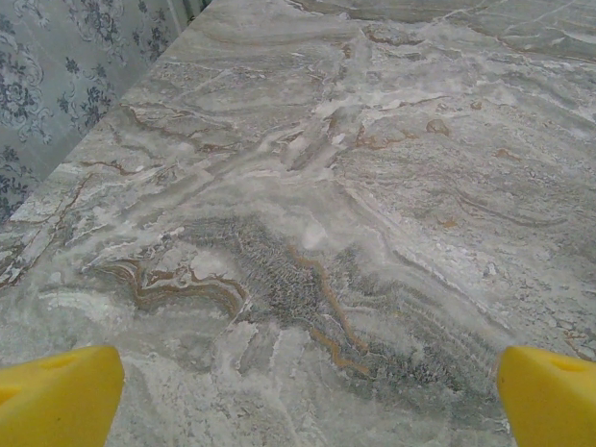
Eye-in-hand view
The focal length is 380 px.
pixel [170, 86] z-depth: 0.296 m
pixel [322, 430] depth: 0.134 m
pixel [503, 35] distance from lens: 0.289 m
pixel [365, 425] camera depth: 0.133 m
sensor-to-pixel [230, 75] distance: 0.296 m
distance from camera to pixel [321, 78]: 0.278 m
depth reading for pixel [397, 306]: 0.160 m
